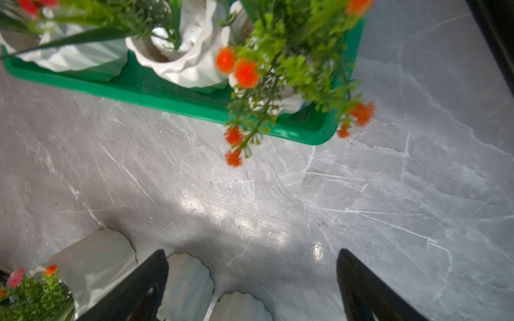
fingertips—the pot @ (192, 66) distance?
roughly 144 millimetres
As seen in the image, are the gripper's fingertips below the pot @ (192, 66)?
yes
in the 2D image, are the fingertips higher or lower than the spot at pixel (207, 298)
higher
